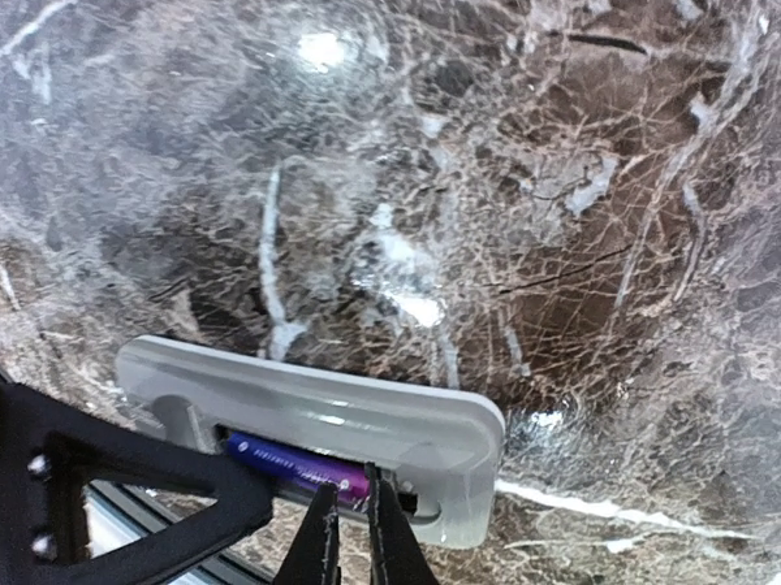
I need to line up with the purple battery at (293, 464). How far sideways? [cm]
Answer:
1.6 cm left
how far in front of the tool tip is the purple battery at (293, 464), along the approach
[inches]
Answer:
0.5 in
